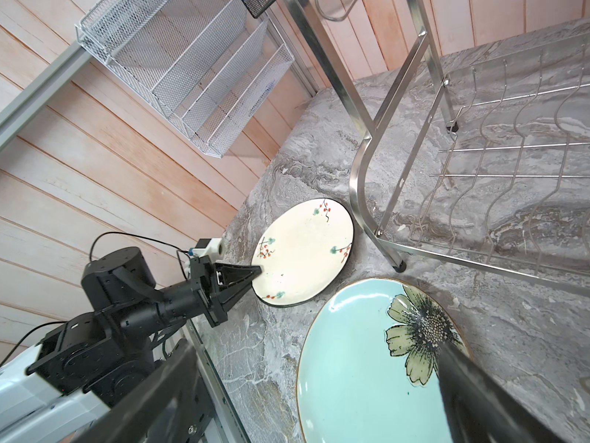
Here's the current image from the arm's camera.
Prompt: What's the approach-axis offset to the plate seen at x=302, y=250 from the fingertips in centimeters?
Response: 31.4 cm

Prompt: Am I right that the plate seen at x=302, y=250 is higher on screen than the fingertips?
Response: yes

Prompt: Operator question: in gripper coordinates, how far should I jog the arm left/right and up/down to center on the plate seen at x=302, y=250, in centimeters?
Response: 3.3 cm left, 15.9 cm down

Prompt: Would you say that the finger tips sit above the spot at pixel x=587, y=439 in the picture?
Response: yes

